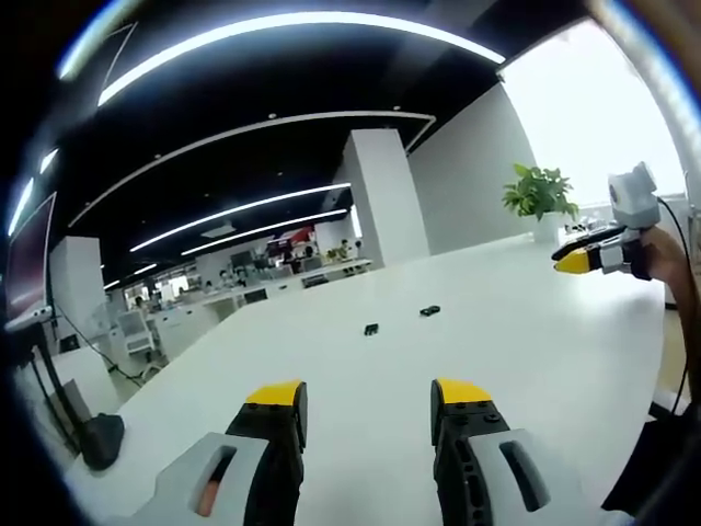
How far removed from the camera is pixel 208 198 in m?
3.739

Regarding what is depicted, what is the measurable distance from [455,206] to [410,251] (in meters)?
0.896

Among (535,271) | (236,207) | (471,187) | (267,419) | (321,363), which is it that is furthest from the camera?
(236,207)

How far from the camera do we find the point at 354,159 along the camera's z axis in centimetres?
277.3

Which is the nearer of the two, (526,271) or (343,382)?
(343,382)

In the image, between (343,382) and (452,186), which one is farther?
(452,186)

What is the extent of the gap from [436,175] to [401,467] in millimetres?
3450

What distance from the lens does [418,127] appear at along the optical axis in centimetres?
277.5

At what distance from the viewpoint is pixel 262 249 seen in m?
4.829

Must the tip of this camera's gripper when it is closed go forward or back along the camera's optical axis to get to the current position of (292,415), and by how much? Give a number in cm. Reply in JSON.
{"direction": "back", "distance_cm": 4.9}

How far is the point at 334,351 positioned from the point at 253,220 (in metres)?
5.105

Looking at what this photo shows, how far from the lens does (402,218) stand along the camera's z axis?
2826 millimetres

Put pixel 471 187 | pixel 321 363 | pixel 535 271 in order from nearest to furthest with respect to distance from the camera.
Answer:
pixel 321 363, pixel 535 271, pixel 471 187

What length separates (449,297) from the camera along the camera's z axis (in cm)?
47.1

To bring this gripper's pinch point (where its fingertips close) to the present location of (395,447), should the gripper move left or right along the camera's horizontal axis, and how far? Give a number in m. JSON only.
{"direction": "right", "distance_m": 0.027}

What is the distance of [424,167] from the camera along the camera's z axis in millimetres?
3167

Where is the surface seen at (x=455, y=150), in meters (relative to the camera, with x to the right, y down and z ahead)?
(1.203, -1.634, 2.531)

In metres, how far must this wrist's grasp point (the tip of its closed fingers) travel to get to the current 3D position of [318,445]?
0.094

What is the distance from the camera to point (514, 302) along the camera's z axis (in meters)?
0.334

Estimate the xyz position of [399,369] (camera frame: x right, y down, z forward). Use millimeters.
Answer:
(43, 106, 252)

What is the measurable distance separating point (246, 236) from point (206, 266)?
48.47 inches

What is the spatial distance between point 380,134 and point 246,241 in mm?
3639

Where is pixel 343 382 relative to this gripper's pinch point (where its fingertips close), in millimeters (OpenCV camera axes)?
(-19, 70, 124)

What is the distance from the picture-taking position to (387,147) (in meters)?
2.742

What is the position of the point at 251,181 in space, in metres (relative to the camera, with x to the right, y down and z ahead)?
(-2.041, -1.774, 3.723)

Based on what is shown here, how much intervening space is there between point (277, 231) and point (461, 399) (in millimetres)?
5264

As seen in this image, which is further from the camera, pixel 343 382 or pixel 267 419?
pixel 343 382
